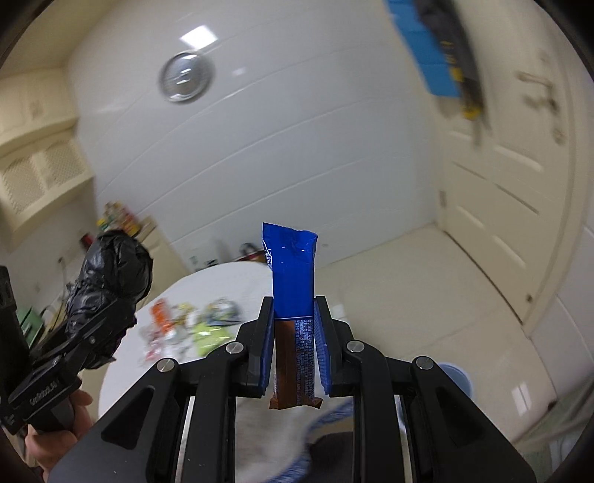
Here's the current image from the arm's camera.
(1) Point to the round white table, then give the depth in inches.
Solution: <123, 375>, 14.0 inches
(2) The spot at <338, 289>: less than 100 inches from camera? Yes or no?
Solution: yes
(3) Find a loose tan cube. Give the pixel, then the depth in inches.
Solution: I don't see a loose tan cube.
